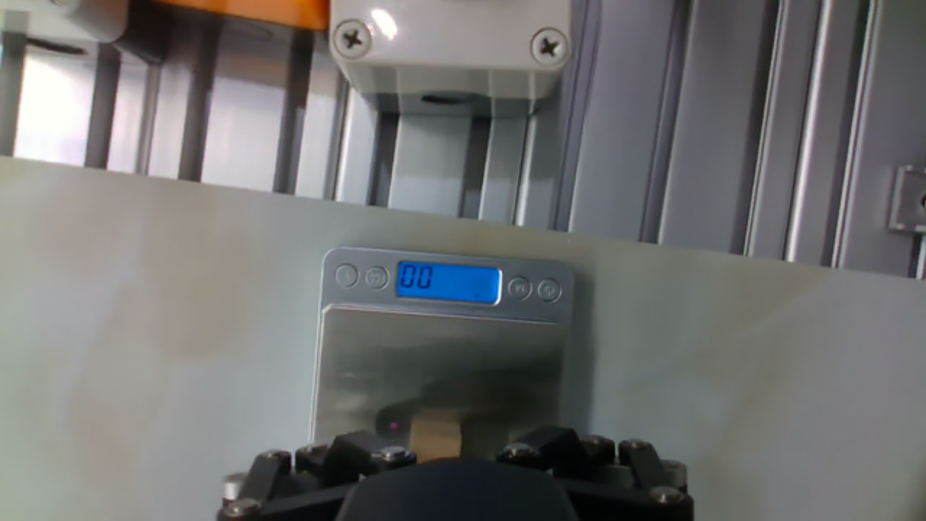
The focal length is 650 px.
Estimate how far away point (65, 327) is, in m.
0.27
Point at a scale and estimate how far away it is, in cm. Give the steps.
Position in the image: (444, 324)
Edge pixels: (318, 344), (562, 363)
Size in the image = √((562 − 318)² + (363 − 344)²) = 245 px
Actual size ≈ 9.9 cm
Depth = focal length × actual size ÷ size in the image = 650 × 9.9 ÷ 245 = 26.3 cm
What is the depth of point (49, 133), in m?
0.27
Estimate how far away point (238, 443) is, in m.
0.28
